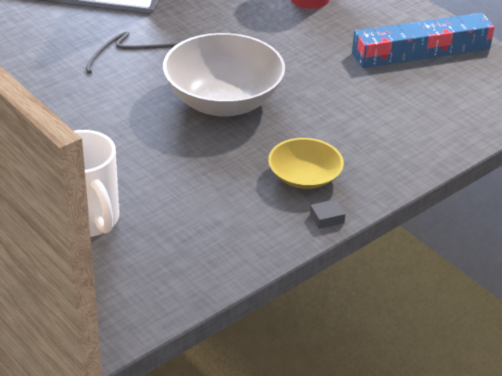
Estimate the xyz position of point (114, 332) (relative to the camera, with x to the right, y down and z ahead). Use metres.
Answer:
(-0.137, 0.145, 1.086)

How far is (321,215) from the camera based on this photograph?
121.0cm

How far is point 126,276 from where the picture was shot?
3.764ft

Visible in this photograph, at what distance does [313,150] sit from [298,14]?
33.4cm

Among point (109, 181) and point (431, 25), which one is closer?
point (109, 181)

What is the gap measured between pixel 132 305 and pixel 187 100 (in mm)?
317

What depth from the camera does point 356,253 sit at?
225.6 cm

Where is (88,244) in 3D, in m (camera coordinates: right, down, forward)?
(-0.136, 0.047, 0.906)

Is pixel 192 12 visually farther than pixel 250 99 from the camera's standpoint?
Yes

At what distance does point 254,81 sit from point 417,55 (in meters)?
0.235

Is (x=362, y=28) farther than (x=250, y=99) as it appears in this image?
Yes

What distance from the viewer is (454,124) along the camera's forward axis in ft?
4.501

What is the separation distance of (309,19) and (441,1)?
49.2cm

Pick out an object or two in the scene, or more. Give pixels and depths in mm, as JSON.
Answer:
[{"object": "box", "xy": [422, 40], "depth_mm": 1463}]

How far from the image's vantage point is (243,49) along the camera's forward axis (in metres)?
1.423

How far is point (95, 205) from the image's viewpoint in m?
1.166

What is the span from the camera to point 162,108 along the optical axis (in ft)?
4.522

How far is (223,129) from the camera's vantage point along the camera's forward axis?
4.425 feet
